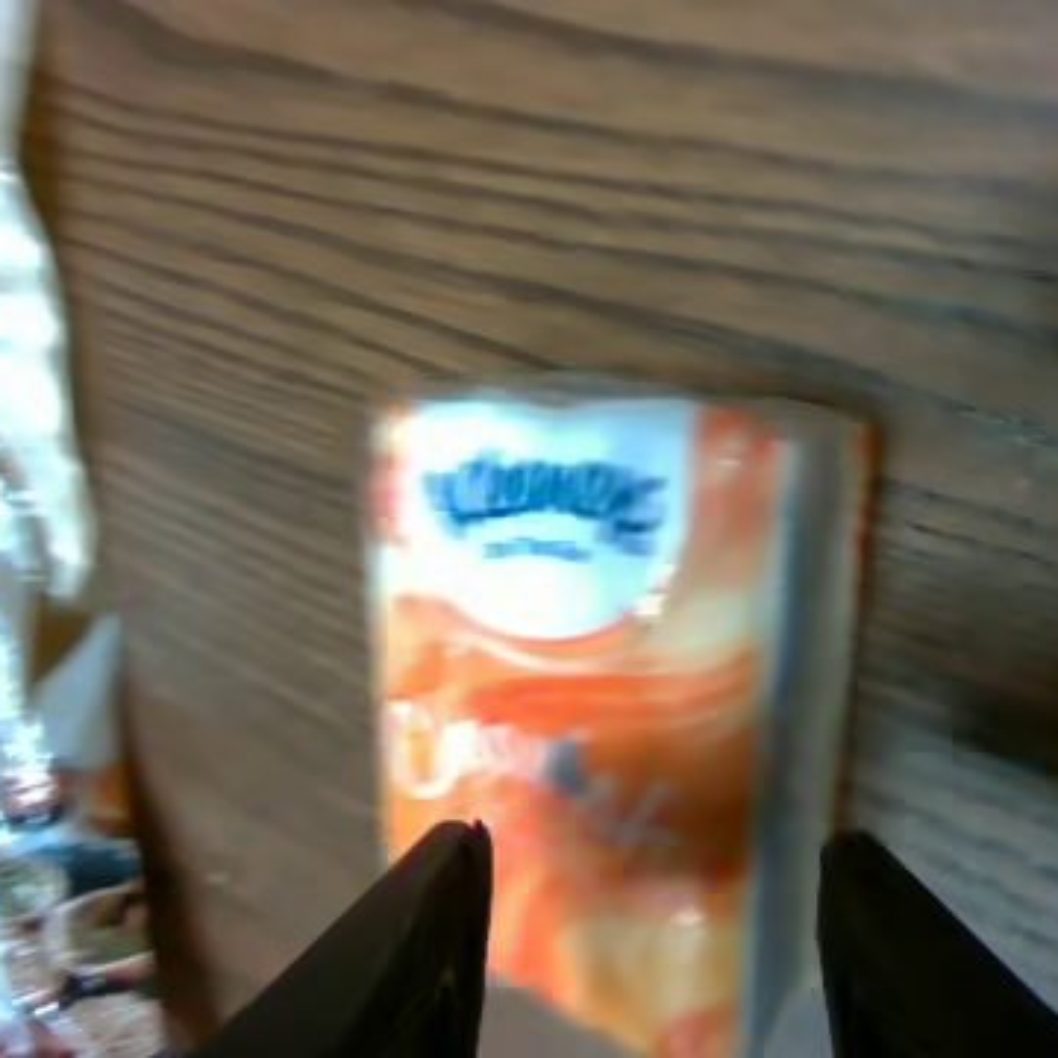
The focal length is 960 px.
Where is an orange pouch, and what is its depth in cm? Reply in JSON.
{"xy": [615, 524], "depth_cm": 9.6}
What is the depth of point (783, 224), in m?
0.109
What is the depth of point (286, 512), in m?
0.157
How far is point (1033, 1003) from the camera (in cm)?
6.0
